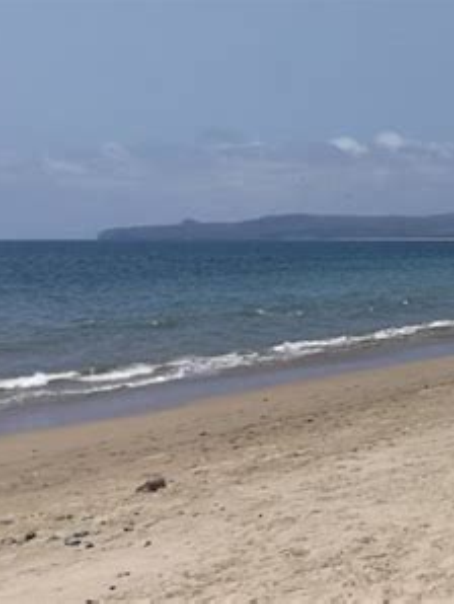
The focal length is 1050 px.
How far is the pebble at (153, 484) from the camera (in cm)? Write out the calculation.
Edge pixels: (135, 490), (167, 480)
Physical size ≈ 24.9 cm
Size in the image = √((167 − 135)² + (490 − 480)²) = 34 px
Distance from the camera = focal length × physical size ÷ size in the image = 1050 × 24.9 ÷ 34 = 769.0 cm
